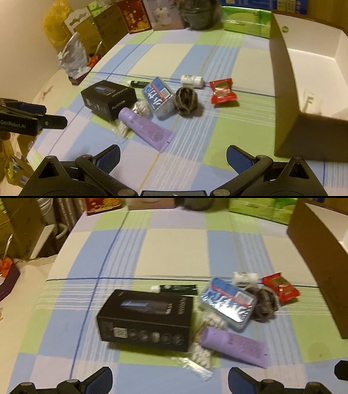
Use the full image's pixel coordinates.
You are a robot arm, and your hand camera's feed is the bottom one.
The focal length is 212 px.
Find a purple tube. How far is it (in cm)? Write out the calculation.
Pixel: (234, 346)
Opposite edges: (232, 357), (239, 334)
Size in the image = √((239 − 232)² + (357 − 334)²) = 24 px
True size ≈ 3.3 cm
Distance from the camera = focal length × true size / size in the image = 212 × 3.3 / 24 = 29.1 cm
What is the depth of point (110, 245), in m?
0.455
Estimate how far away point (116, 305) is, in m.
0.292
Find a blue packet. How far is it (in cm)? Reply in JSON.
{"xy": [227, 302], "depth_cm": 32.2}
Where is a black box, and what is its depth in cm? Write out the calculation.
Pixel: (146, 322)
Opposite edges: (98, 312), (191, 324)
Size in the image = √((191 − 98)² + (324 − 312)²) = 94 px
True size ≈ 12.5 cm
Distance from the camera = focal length × true size / size in the image = 212 × 12.5 / 94 = 28.2 cm
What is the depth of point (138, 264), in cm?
42.1
